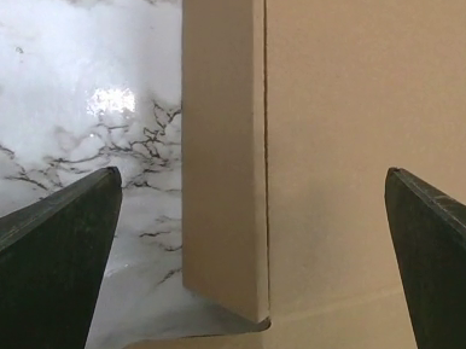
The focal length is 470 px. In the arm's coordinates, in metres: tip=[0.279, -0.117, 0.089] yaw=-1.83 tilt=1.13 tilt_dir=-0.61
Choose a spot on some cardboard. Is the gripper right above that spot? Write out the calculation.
Cardboard: pixel (362, 39)
Spot straight below the gripper: (158, 182)
Offset right in the image ≈ 0.064 m
Offset up in the image ≈ 0.060 m
Image right, in the arm's axes = (cos(yaw), sin(yaw)) = (cos(-1.83), sin(-1.83)) = (-0.256, -0.967)
Image up, in the arm's axes = (-sin(yaw), cos(yaw)) = (0.967, -0.256)
Move = offset right * image right + offset up * image up = 0.064 * (-0.256, -0.967) + 0.060 * (0.967, -0.256) = (0.042, -0.077) m
Target = tip + move = (0.279, -0.117) + (0.042, -0.077) = (0.321, -0.194) m
Distance to move = sqrt(0.042^2 + (-0.077)^2) = 0.088 m
Lined up (within 0.02 m)? 0.088 >= 0.02, so no
